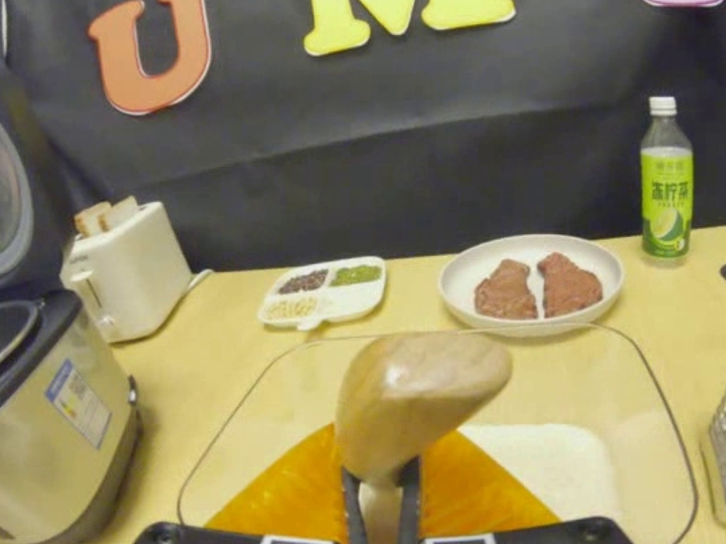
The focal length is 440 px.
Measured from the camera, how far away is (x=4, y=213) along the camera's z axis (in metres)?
0.264

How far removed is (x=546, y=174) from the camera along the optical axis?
0.637m

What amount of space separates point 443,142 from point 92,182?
73.7cm

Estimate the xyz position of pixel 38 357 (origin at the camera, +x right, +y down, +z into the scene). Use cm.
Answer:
(-20.8, 6.5, 21.6)

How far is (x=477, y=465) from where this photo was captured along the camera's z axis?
104 mm

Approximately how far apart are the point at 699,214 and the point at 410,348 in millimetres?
784

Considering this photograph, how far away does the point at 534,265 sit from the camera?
50.6 cm

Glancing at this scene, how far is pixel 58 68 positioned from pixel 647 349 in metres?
1.170

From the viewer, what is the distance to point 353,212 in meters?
0.740

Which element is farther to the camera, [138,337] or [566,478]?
[138,337]

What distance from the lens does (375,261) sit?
63.0cm

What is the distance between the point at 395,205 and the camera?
72.0cm

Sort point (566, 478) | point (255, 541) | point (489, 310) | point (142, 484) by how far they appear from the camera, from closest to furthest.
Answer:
point (255, 541) < point (566, 478) < point (142, 484) < point (489, 310)

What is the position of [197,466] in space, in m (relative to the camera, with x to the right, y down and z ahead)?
(-0.132, 0.177, 0.297)

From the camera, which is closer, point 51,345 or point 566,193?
point 51,345

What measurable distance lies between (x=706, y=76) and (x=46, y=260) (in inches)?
36.15

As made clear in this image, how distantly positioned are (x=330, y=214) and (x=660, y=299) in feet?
1.783

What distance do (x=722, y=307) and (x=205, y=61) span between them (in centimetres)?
88.5

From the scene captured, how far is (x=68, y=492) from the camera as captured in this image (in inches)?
7.73

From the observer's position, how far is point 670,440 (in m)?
0.219

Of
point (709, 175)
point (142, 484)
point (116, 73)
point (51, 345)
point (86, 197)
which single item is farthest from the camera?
point (86, 197)

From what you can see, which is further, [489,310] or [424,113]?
[424,113]

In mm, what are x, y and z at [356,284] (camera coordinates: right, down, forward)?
(-9, 19, 570)
